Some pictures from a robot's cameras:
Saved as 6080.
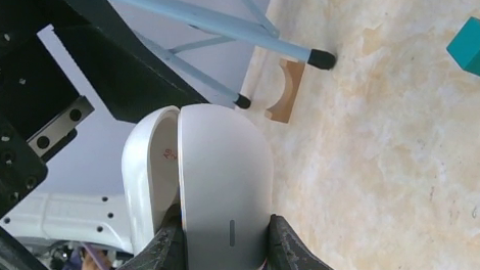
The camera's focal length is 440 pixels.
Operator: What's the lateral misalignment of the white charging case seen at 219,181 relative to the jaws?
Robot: 0.2 cm to the left
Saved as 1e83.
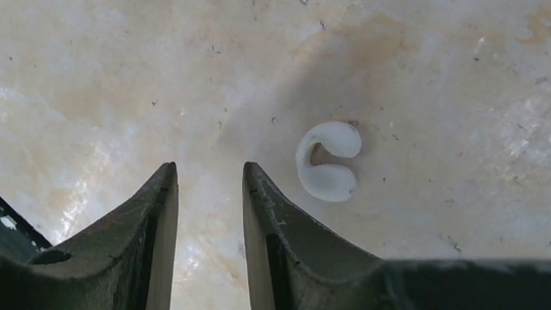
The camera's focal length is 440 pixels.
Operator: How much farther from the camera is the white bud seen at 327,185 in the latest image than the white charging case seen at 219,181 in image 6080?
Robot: 4.0 cm
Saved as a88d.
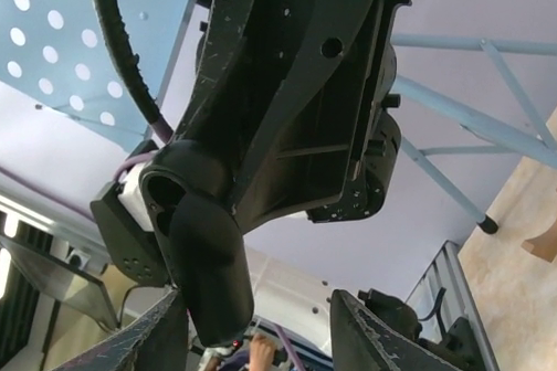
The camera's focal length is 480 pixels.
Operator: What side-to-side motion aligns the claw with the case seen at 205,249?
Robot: 1.5 cm to the left
